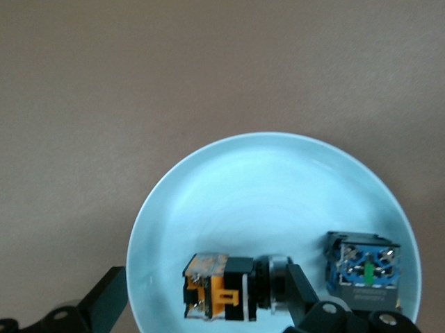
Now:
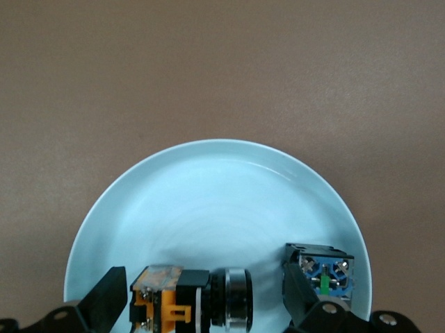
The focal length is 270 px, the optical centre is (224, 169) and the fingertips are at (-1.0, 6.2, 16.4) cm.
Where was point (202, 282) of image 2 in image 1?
[247, 269]
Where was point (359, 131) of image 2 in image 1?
[405, 114]
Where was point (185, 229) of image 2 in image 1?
[230, 219]
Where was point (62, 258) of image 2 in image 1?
[122, 246]
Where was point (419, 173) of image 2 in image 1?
out of view
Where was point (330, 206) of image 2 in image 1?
[374, 194]
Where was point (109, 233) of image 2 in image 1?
[160, 224]
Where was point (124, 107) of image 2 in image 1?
[167, 106]
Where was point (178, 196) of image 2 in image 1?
[221, 188]
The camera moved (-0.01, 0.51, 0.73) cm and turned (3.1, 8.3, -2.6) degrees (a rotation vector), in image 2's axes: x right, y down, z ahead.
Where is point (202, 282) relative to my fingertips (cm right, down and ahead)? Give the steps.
Same point in image 1: (247, 269)
Lens distortion: small
Without the rotation = (247, 269) rotated by (-3.1, -8.3, 2.6) degrees = (203, 286)
Shift in y = 286 - 282 = 4 px, too small to triangulate
Depth ≈ 14.7 cm
Right of the camera = (x - centre x) · depth / focal length = (202 - 224) · 14.7 / 270 = -1.2 cm
Down from the camera = (y - centre y) · depth / focal length = (282 - 169) · 14.7 / 270 = 6.2 cm
From the fingertips = (right, down, depth) - fingertips = (-1.2, 6.2, 14.7) - (-1.0, 6.2, 16.4) = (-0.2, 0.0, -1.7) cm
Between the fingers? yes
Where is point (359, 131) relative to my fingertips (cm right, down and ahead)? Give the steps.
Same point in image 1: (405, 114)
Lens distortion: small
Without the rotation = (405, 114) rotated by (-3.1, -8.3, 2.6) degrees = (354, 140)
Shift in y = 140 - 131 = 9 px, too small to triangulate
Depth ≈ 18.7 cm
Right of the camera = (x - centre x) · depth / focal length = (359 - 224) · 18.7 / 270 = 9.3 cm
Down from the camera = (y - centre y) · depth / focal length = (131 - 169) · 18.7 / 270 = -2.6 cm
From the fingertips = (right, down, depth) - fingertips = (9.3, -2.6, 18.7) - (-1.0, 6.2, 16.4) = (10.3, -8.8, 2.3) cm
Between the fingers? no
